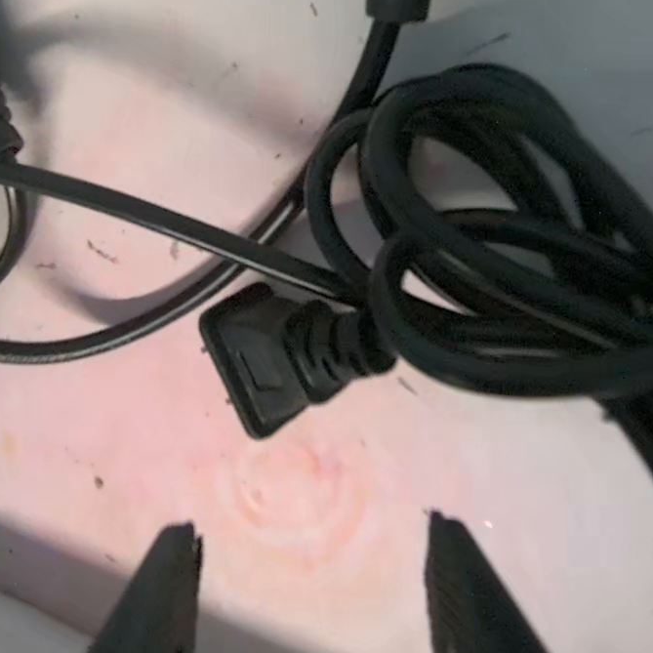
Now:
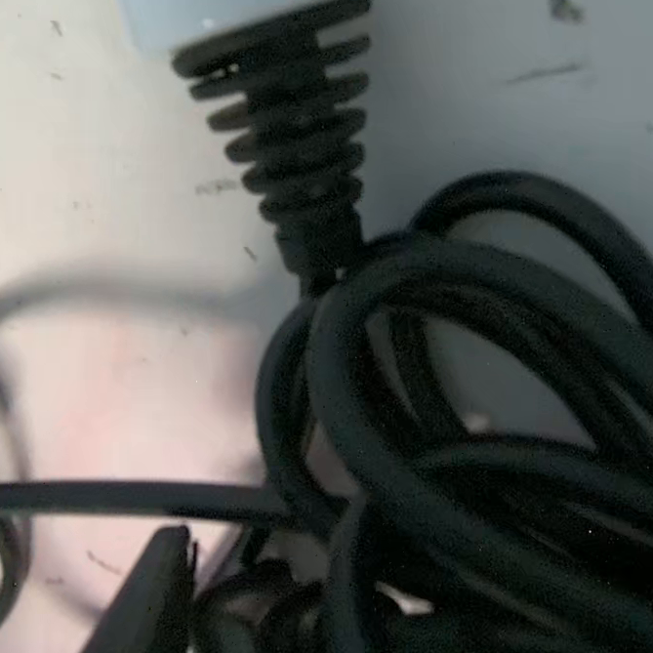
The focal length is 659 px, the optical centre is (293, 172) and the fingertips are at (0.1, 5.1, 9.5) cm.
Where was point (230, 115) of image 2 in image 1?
out of view
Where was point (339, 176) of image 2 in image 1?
out of view
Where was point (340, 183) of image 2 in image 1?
out of view
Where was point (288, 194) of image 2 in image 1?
out of view
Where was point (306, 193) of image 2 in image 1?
out of view
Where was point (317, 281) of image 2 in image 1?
[387, 23]
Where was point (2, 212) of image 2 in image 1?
out of view
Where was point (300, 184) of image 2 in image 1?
out of view
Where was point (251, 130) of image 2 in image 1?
out of view
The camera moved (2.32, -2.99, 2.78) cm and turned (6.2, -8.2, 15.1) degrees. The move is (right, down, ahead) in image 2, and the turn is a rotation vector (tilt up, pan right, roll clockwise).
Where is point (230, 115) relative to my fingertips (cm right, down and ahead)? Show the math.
Match in image 1: out of view, so can't triangulate
Depth by eye ~ 7.9 cm
Right of the camera = (x - centre x) * depth / focal length = (230 - 293) * 7.9 / 659 = -0.8 cm
Down from the camera = (y - centre y) * depth / focal length = (115 - 172) * 7.9 / 659 = -0.7 cm
Offset = (right, down, depth) - fingertips = (-0.8, -0.7, 7.9) - (0.1, 5.1, 9.5) = (-0.9, -5.8, -1.6) cm
Is that point where the fingertips would close? no
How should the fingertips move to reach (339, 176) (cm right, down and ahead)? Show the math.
Match in image 1: out of view, so can't triangulate
Depth by eye ~ 8.0 cm
Right of the camera = (x - centre x) * depth / focal length = (339 - 293) * 8.0 / 659 = 0.6 cm
Down from the camera = (y - centre y) * depth / focal length = (176 - 172) * 8.0 / 659 = 0.0 cm
Offset = (right, down, depth) - fingertips = (0.6, 0.0, 8.0) - (0.1, 5.1, 9.5) = (0.5, -5.1, -1.5) cm
Is that point where the fingertips would close? no
